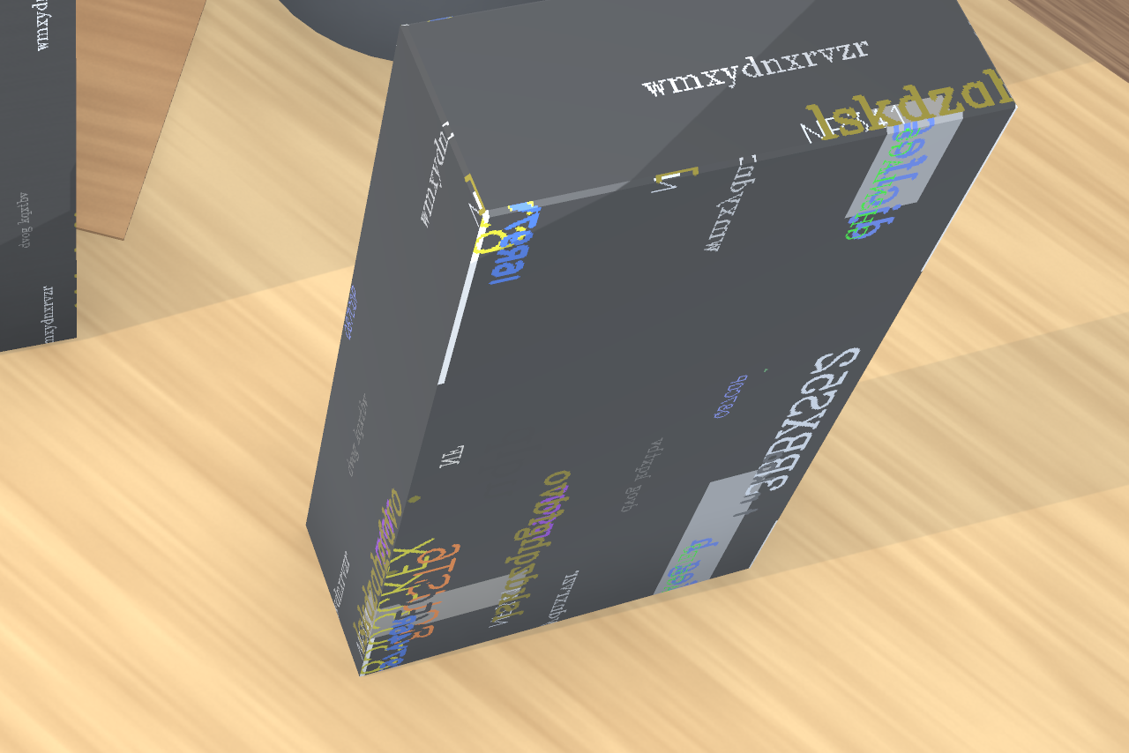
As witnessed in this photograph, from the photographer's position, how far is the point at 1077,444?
541mm

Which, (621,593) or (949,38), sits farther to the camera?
(621,593)

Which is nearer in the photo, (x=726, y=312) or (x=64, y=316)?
(x=726, y=312)

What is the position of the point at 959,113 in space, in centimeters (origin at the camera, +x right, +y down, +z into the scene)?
(6.4, -4.3, 35.7)

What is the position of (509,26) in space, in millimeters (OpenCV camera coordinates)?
(-9, -55, 348)

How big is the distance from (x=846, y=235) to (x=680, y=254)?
3.4cm

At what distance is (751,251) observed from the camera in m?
0.370

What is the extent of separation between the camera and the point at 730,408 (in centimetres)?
42.3

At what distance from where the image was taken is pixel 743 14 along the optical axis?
35.9 centimetres

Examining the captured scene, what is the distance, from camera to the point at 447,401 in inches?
14.82

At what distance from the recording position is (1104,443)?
54.2 centimetres

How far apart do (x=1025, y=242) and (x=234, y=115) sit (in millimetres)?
205

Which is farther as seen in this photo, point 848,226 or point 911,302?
point 911,302

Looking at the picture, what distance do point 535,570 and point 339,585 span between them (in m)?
0.045

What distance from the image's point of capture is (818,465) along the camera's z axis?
1.718 feet

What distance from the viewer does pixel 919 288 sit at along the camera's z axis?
55.7cm

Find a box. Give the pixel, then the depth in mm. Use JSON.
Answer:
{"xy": [623, 294], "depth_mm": 366}
